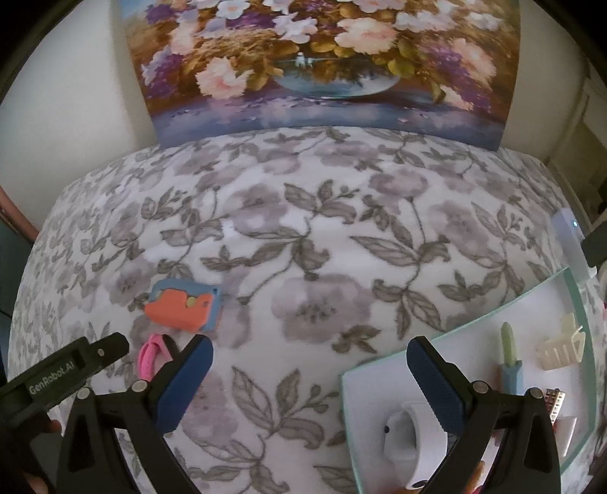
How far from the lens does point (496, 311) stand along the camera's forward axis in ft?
0.461

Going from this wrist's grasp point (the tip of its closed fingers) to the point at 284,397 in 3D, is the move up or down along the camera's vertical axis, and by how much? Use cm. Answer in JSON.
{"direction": "down", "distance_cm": 5.8}

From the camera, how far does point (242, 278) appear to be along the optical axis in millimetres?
195

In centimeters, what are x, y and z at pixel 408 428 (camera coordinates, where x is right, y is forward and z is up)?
(6.7, 11.8, -10.7)

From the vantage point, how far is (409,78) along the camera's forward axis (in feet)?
0.695

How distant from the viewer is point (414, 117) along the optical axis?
0.259 m

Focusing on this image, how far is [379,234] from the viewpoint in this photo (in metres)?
0.204

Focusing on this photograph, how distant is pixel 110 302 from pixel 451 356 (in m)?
0.343

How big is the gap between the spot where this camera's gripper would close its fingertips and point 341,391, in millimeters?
61

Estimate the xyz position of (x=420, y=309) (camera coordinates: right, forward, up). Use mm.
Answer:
(91, 171, -34)

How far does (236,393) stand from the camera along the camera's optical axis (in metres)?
0.154

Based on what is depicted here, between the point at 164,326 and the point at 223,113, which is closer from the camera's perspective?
the point at 164,326

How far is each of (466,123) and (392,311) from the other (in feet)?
1.032

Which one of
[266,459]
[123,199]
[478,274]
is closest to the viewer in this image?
[266,459]

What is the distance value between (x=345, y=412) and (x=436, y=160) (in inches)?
11.82

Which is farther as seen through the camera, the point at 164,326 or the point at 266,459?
the point at 164,326

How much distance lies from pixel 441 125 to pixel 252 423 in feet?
1.385

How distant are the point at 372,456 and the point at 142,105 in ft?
2.052

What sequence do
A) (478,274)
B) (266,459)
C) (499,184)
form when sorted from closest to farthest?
(266,459) < (478,274) < (499,184)

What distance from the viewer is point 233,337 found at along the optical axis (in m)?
0.173

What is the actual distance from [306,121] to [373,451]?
384 mm

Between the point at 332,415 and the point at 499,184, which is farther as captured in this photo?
the point at 499,184

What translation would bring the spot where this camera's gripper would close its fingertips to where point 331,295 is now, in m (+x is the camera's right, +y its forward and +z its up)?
(0.018, 0.054, 0.015)

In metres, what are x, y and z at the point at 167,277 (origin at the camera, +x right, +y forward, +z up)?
(-0.139, 0.201, -0.010)

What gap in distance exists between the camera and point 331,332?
17.0 cm

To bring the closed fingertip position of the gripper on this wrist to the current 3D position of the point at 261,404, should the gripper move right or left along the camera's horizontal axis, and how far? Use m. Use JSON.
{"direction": "left", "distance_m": 0.035}

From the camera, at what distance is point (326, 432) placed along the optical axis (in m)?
0.137
